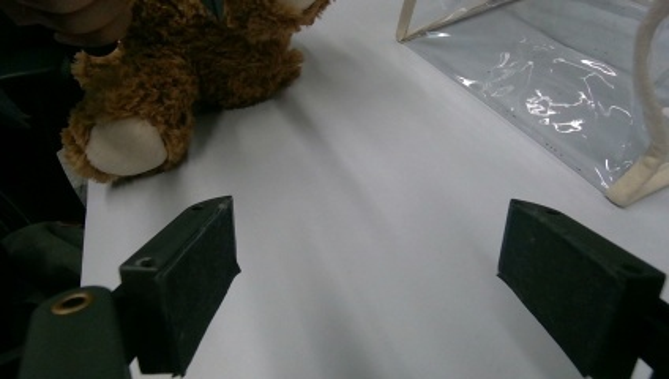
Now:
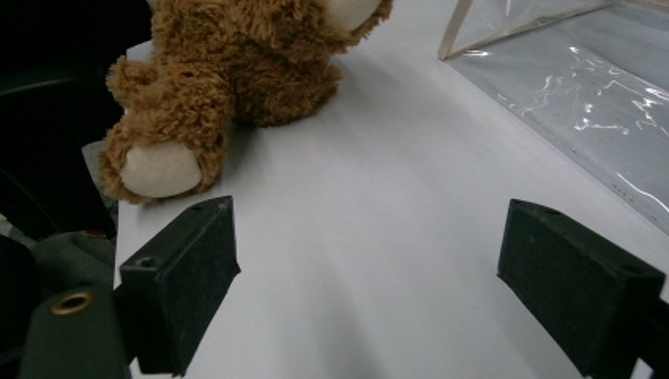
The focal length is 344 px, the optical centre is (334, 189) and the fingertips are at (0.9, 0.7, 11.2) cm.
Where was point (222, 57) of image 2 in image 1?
[183, 39]
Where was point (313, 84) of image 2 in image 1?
[274, 65]
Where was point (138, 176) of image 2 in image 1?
[103, 153]
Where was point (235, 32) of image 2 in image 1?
[194, 14]
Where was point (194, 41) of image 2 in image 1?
[155, 24]
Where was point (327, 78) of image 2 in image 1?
[289, 60]
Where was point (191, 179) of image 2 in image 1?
[157, 156]
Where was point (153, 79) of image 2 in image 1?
[116, 62]
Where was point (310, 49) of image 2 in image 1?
[265, 28]
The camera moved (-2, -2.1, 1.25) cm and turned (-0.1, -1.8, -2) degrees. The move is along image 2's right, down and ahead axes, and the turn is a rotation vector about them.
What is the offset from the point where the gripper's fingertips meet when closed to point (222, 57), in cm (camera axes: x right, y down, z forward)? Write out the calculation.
In image 1: (183, 39)
Lens distortion: small
Without the rotation = (183, 39) rotated by (0.1, 1.8, 2) degrees = (201, 35)
Parallax in y = 35 - 57 = -22 px
Pixels from centre = 35 - 189 = -154 px
Depth = (focal length * move down - pixels from centre * move ahead) / parallax = (344 * (-2.1) - (-154) * 1.25) / (-22) = (-722.4 - (-192.5)) / (-22) = -529.9 / (-22) = 24.1 cm
Right of the camera = (x - centre x) * depth / focal length = (222 - 334) * 24.1 / 344 = -7.8 cm
Down from the camera = (y - centre y) * depth / focal length = (57 - 189) * 24.1 / 344 = -9.2 cm
From the fingertips = (right, down, depth) - fingertips = (-7.8, -9.2, 24.1) - (0.9, 0.7, 11.2) = (-8.7, -9.9, 12.9) cm
Is that point where the fingertips would close? no
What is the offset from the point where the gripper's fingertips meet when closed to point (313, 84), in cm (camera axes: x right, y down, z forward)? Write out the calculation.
In image 1: (274, 65)
Lens distortion: small
Without the rotation = (274, 65) rotated by (0.1, 1.8, 2) degrees = (289, 63)
Parallax in x = 289 - 313 = -24 px
Pixels from centre = 289 - 334 = -45 px
Depth = (focal length * move right - pixels from centre * move ahead) / parallax = (344 * (-2) - (-45) * 1.25) / (-24) = (-688 - (-56.25)) / (-24) = -631.75 / (-24) = 26.3 cm
Right of the camera = (x - centre x) * depth / focal length = (313 - 334) * 26.3 / 344 = -1.6 cm
Down from the camera = (y - centre y) * depth / focal length = (84 - 189) * 26.3 / 344 = -8.0 cm
From the fingertips = (right, down, depth) - fingertips = (-1.6, -8.0, 26.3) - (0.9, 0.7, 11.2) = (-2.5, -8.7, 15.1) cm
Is that point where the fingertips would close? no
